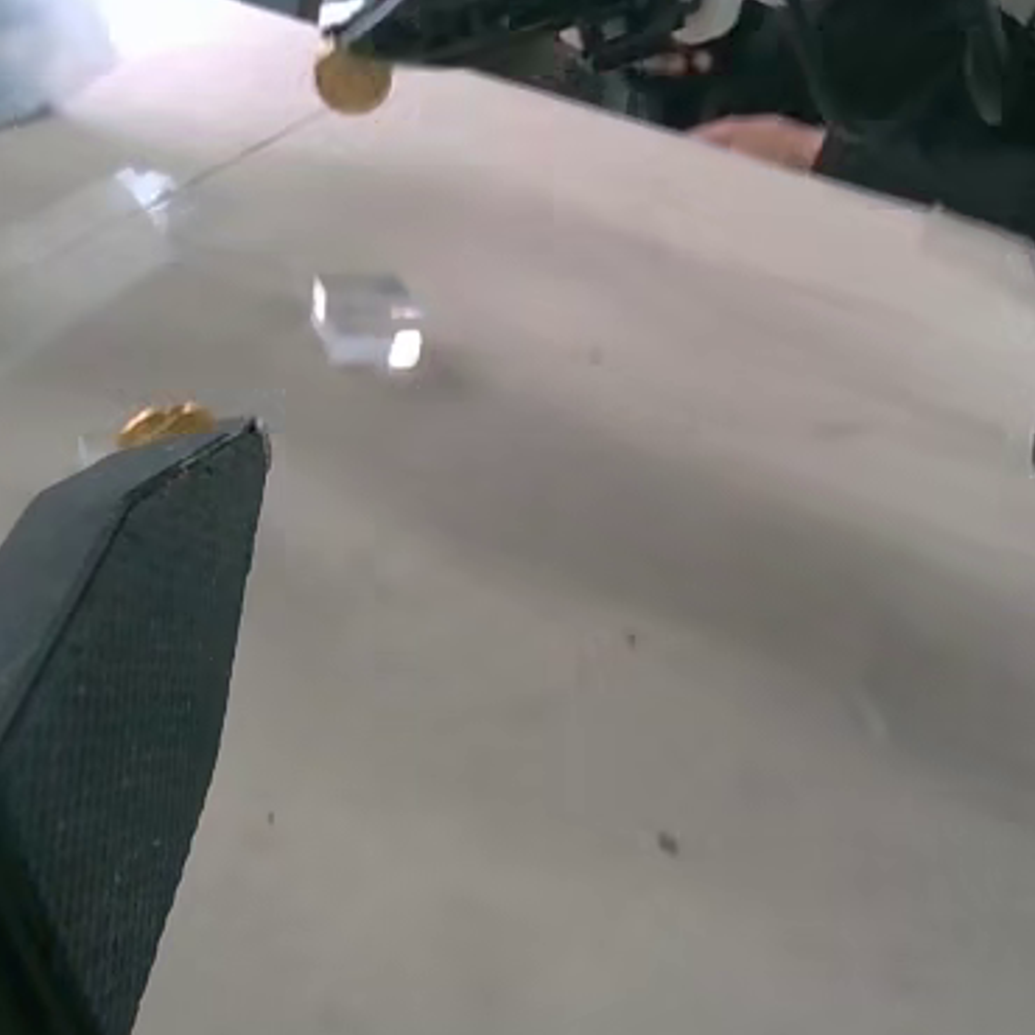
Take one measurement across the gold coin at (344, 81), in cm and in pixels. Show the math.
Real size ~ 2.3 cm
Edge pixels: (317, 73), (388, 96)
Size in the image = sqrt((388 - 317)**2 + (96 - 73)**2) = 75 px
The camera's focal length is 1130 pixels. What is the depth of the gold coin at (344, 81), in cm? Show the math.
Distance from the camera = focal length * real size / size in the image = 1130 * 2.3 / 75 = 34.7 cm
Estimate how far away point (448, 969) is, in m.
0.186
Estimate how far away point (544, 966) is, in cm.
19.1
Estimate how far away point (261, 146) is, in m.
0.523
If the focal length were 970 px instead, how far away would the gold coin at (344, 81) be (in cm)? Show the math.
Distance from the camera = focal length * real size / size in the image = 970 * 2.3 / 75 = 29.7 cm
